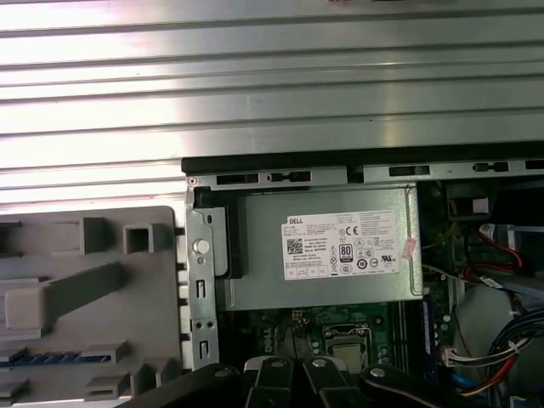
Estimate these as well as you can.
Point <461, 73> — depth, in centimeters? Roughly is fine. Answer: I'd estimate 39 centimeters.
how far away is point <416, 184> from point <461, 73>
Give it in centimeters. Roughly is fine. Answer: Looks like 25 centimeters.
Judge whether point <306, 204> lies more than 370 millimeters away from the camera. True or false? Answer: false
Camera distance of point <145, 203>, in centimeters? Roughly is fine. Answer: Maybe 38 centimeters.
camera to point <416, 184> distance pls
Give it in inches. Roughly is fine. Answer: The camera is 9 inches from point <416, 184>.
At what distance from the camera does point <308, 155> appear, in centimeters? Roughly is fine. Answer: It's about 22 centimeters away.
